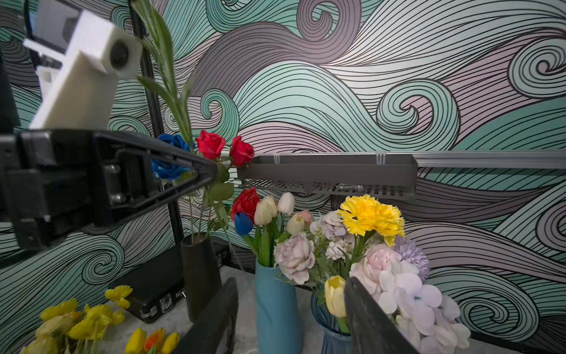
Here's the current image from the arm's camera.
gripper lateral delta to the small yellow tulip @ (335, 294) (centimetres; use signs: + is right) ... +5
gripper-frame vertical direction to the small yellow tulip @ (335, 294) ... down
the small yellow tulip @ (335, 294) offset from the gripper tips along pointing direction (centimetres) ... 8
